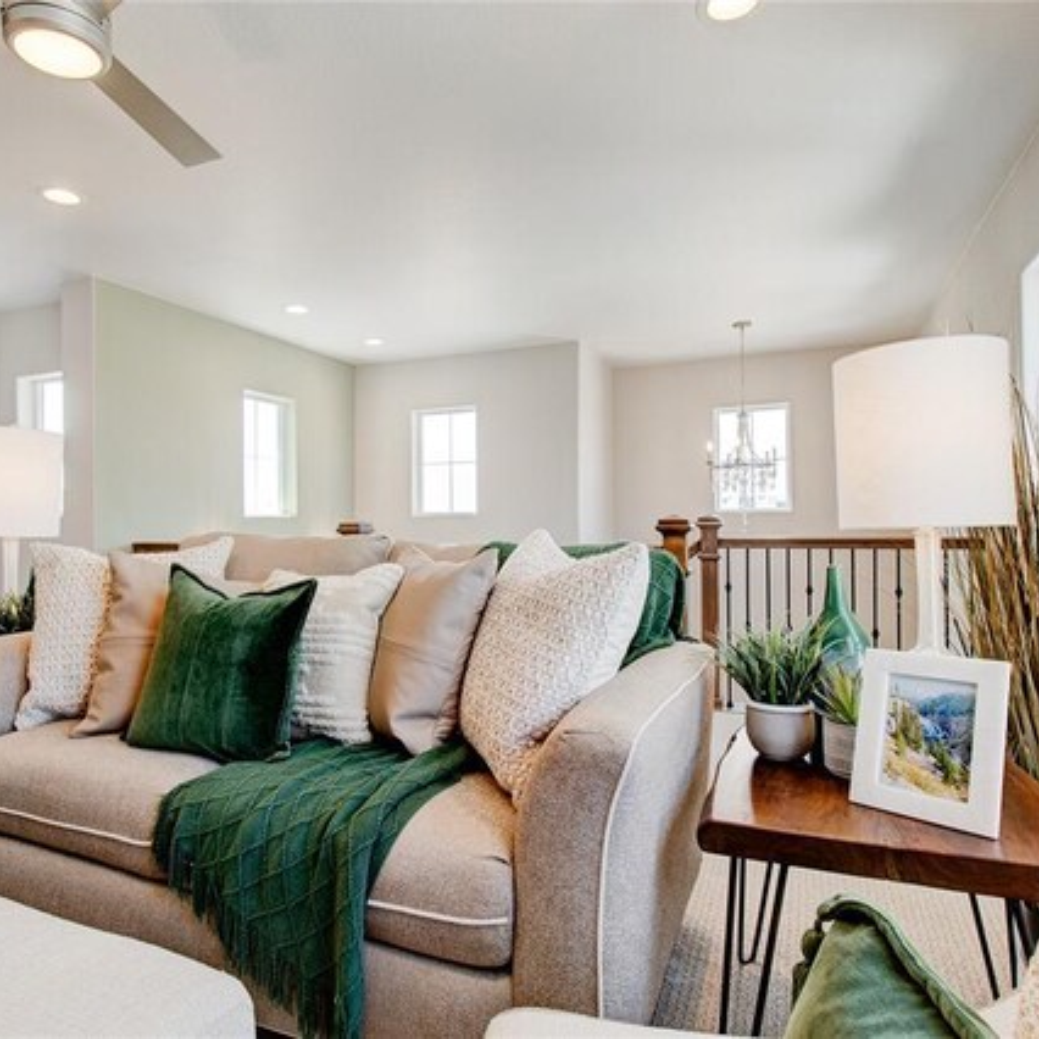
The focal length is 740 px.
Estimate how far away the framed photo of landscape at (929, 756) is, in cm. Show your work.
Edges: (932, 650), (933, 825)
Actual span ≈ 27.7 cm
Apparent span = √((933 - 932)² + (825 - 650)²) = 175 px
Distance from the camera = focal length · actual span / apparent span = 740 · 27.7 / 175 = 117.1 cm
